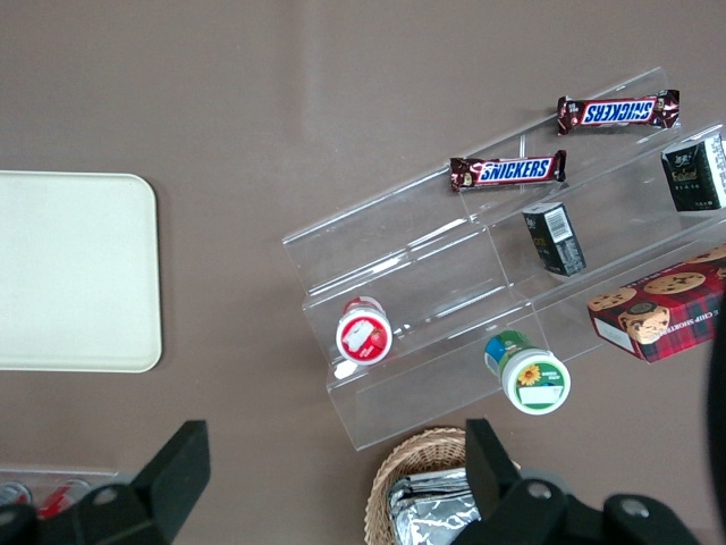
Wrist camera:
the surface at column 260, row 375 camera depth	0.604 meters.
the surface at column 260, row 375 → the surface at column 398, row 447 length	0.208 meters.
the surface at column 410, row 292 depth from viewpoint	0.589 meters.
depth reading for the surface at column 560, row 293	0.504 meters.
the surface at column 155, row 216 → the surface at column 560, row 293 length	0.498 meters.
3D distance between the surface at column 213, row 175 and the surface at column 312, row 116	0.145 meters.
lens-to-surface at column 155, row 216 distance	0.573 meters.
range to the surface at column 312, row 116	0.559 meters.
